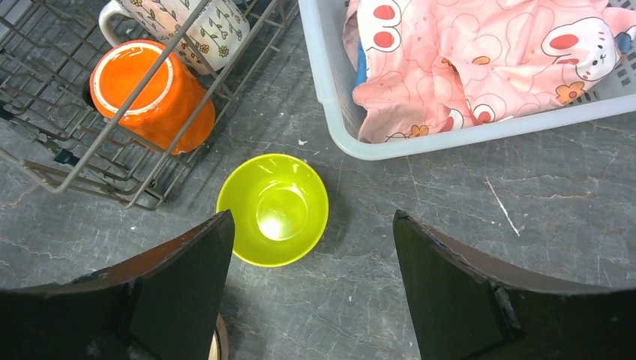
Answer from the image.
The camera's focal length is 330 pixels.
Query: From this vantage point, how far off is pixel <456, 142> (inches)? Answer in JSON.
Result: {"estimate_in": 10.3}
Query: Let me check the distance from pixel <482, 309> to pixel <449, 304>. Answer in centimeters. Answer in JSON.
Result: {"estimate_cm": 1.8}
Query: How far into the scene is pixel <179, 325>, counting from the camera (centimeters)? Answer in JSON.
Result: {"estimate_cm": 9.1}
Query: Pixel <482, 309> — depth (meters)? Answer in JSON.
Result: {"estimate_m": 0.070}
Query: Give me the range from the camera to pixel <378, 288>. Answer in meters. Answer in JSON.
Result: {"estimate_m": 0.338}
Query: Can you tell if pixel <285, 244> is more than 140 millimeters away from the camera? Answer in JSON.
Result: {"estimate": true}
